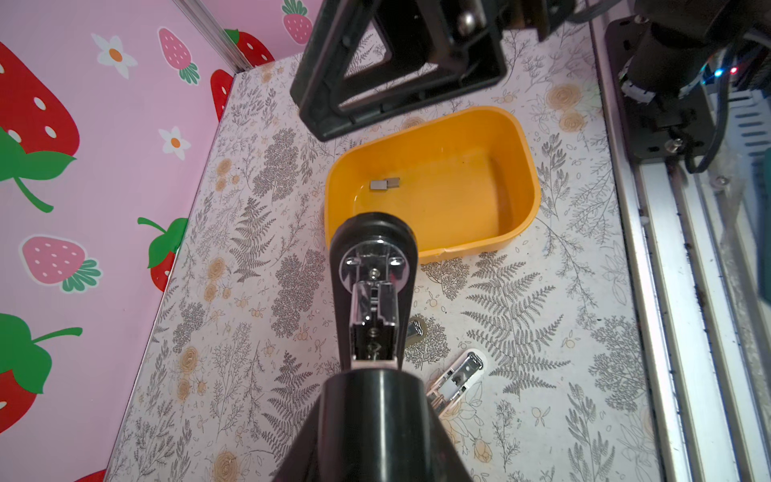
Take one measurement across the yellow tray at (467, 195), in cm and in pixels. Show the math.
True size ≈ 24.6 cm
Opposite edges: (324, 224), (533, 164)
Size in pixels = √((533 − 324)² + (224 − 164)²) = 217 px
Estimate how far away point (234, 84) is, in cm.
66.0
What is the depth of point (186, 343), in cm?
46.2
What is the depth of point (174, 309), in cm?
49.6
